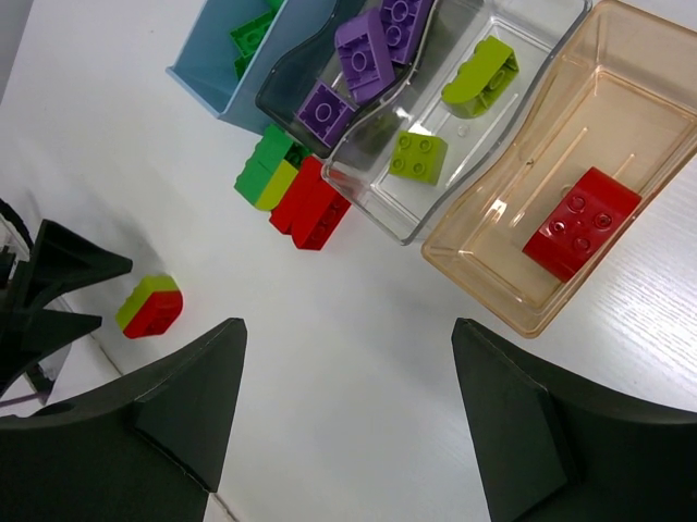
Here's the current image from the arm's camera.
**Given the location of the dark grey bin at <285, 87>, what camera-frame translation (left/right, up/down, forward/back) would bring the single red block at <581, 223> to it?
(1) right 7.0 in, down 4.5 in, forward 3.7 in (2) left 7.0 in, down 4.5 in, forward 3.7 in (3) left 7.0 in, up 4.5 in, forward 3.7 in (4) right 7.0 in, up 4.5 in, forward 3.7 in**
3

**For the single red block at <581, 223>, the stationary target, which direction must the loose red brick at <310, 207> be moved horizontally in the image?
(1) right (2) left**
1

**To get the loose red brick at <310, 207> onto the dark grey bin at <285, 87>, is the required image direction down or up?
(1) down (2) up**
2

